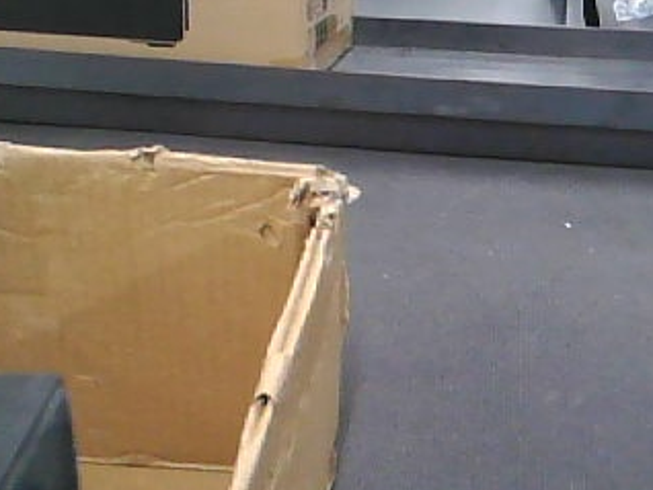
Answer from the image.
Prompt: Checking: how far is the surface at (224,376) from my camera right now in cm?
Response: 54.7 centimeters

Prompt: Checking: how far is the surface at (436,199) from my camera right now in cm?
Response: 85.8 centimeters

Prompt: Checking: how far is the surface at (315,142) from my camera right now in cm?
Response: 95.1 centimeters

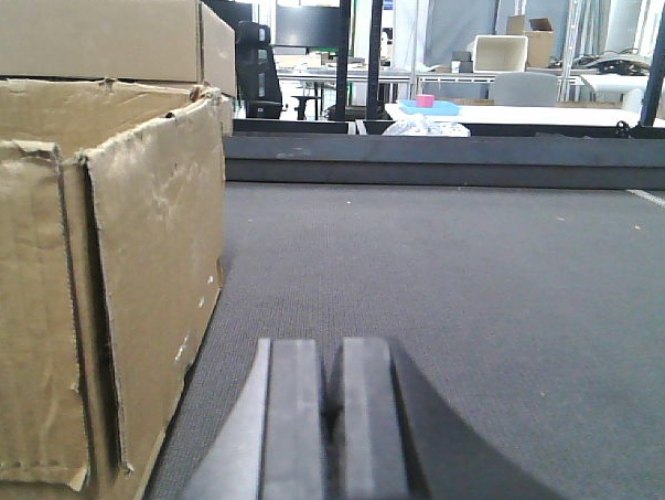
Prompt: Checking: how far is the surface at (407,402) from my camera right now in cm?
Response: 8.9 centimeters

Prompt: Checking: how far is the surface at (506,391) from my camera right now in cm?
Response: 39.5 centimeters

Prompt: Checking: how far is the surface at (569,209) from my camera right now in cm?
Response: 82.2 centimeters

